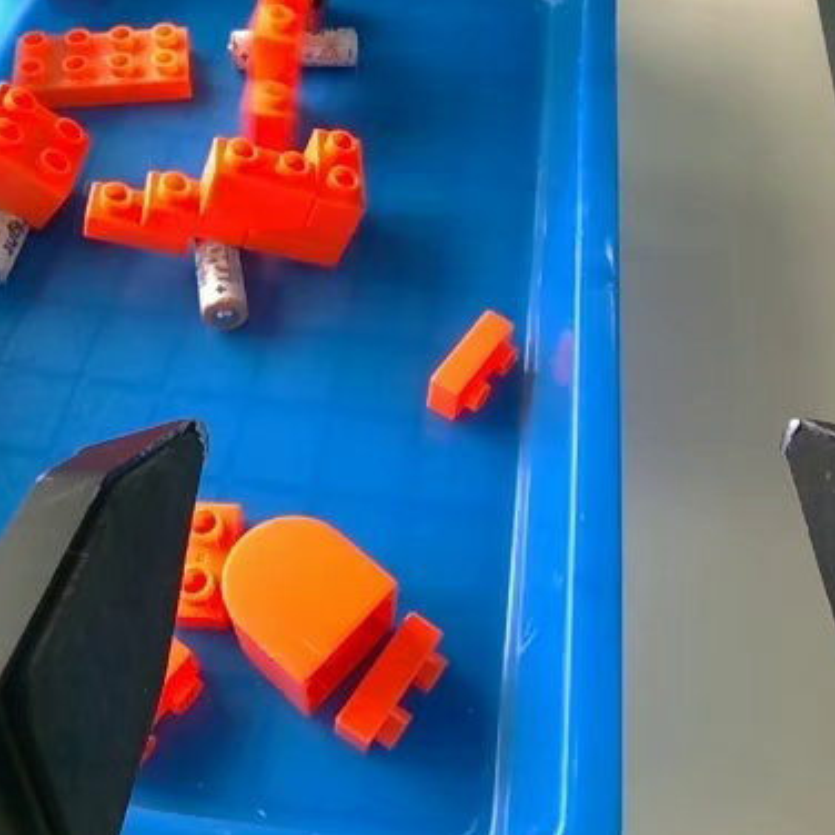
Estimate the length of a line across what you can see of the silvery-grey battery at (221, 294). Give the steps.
Physical size: about 2.5 cm
Edge pixels: (215, 243), (226, 329)
Size in pixels = sqrt((226 - 215)^2 + (329 - 243)^2) = 87 px
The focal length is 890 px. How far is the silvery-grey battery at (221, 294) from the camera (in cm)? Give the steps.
Distance = focal length * physical size / size in pixels = 890 * 2.5 / 87 = 25.6 cm
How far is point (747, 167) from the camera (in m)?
0.311
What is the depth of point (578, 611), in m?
0.159
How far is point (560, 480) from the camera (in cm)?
18.4
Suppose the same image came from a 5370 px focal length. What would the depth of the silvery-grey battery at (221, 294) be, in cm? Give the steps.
Distance = focal length * physical size / size in pixels = 5370 * 2.5 / 87 = 154.3 cm
